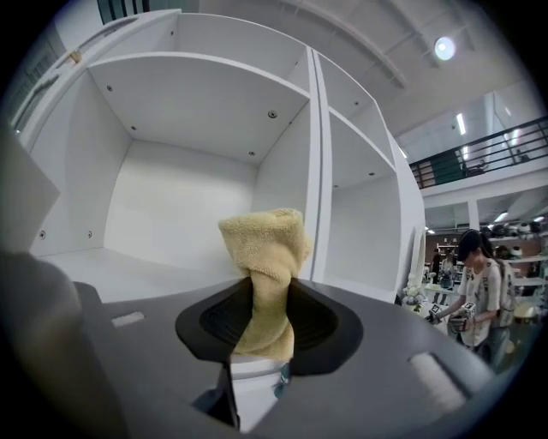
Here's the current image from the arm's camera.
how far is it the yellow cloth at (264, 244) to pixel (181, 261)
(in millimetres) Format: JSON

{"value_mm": 288}

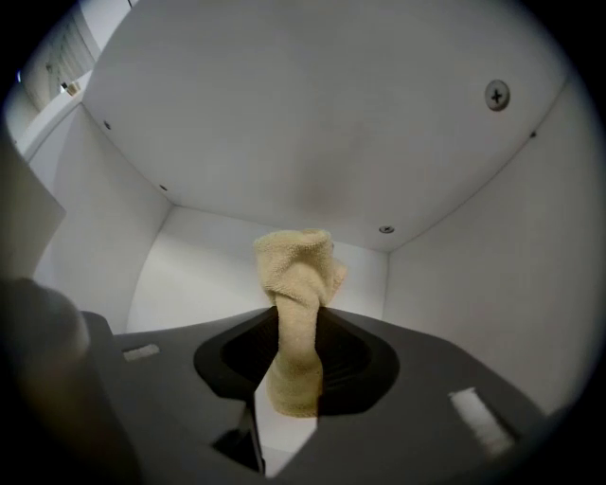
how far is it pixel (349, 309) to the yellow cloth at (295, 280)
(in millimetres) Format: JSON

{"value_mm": 105}

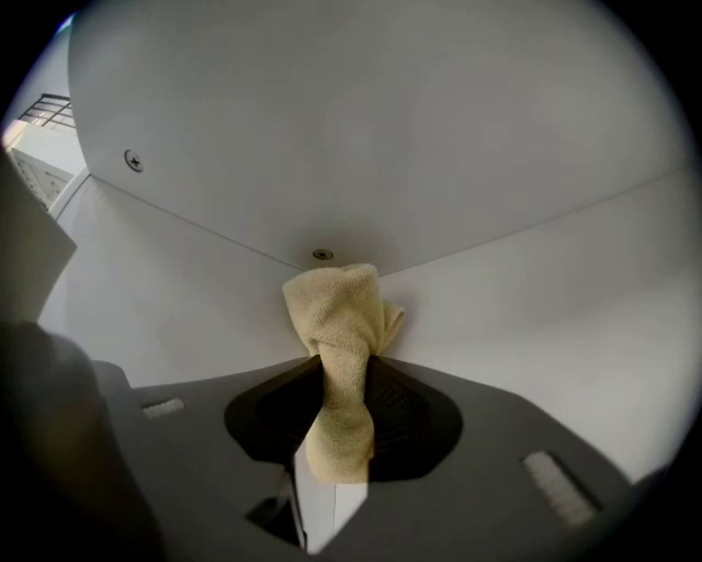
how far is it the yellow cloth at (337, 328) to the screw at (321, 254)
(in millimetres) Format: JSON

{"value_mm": 48}

